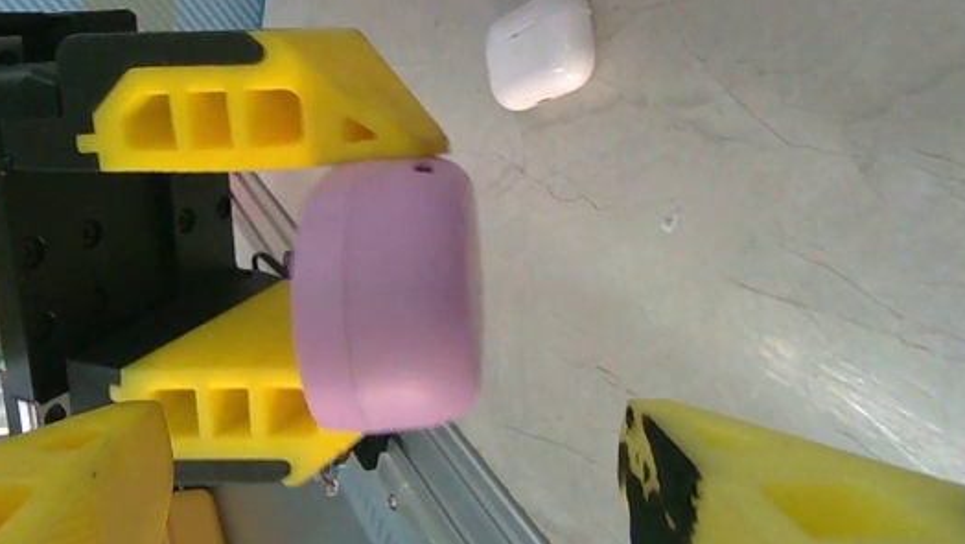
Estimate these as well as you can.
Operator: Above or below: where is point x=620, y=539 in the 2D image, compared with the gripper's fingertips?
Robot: below
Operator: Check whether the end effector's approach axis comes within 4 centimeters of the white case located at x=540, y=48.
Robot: no
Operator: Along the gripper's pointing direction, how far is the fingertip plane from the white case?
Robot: 22.8 centimeters
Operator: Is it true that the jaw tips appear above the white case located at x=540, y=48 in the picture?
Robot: no
